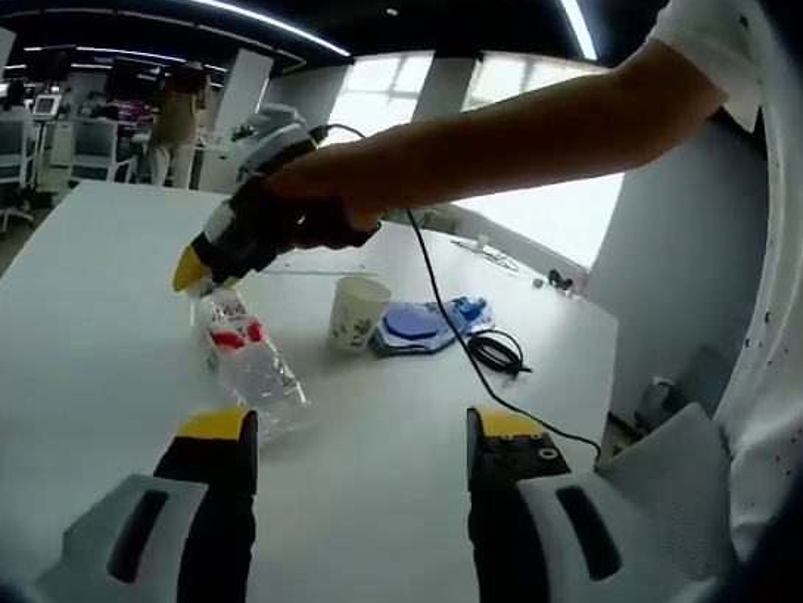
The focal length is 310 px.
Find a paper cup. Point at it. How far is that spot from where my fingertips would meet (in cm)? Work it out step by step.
Where the fingertips would meet: pixel (356, 394), depth ≈ 12.4 cm
Paper cup: pixel (357, 313), depth ≈ 35.9 cm
Forward = object depth − fingertip depth = 35.9 − 12.4 = 23.5 cm
Right of the fingertips ≈ -0.3 cm
Down from the fingertips ≈ -0.6 cm
Straight-line distance = √(forward² + right² + down²) = √(23.5² + (-0.3)² + (-0.6)²) = 23.5 cm
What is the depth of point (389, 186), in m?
0.213
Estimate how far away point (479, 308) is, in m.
0.632
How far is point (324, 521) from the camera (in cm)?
16.7
